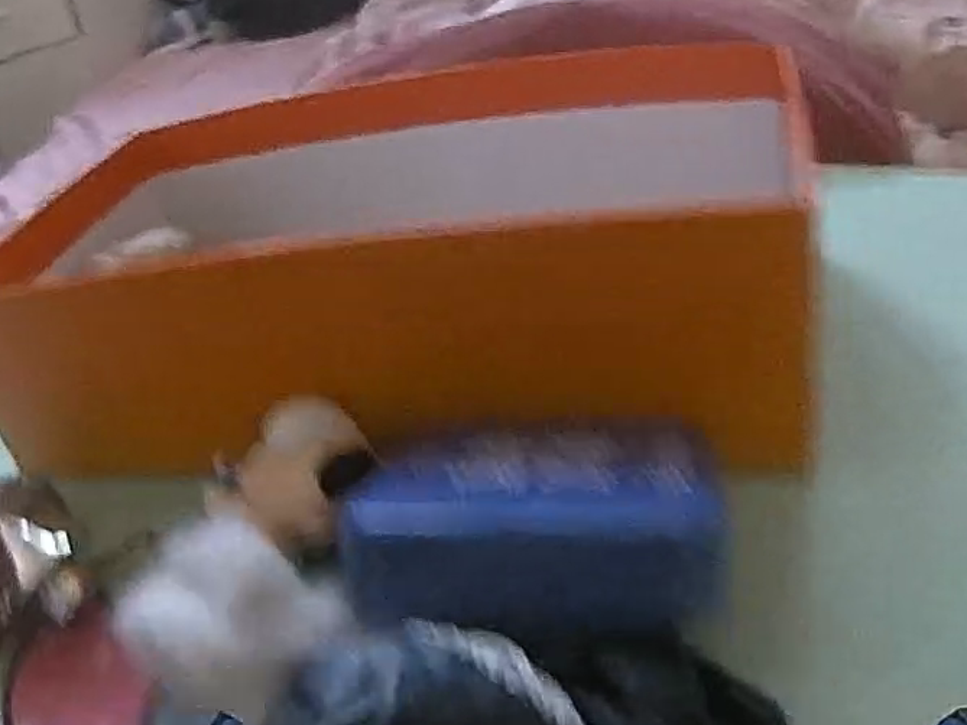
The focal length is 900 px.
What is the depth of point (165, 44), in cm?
129.6
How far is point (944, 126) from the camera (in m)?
0.636
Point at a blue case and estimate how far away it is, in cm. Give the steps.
Location: (602, 523)
Endpoints: (340, 532), (724, 526)
Apparent size = √((724 - 340)² + (532 - 526)²) = 384 px
Physical size ≈ 6.6 cm
Distance = focal length × physical size / apparent size = 900 × 6.6 / 384 = 15.5 cm
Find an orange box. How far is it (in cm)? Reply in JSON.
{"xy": [536, 236], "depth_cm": 17.0}
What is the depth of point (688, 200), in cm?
28.7
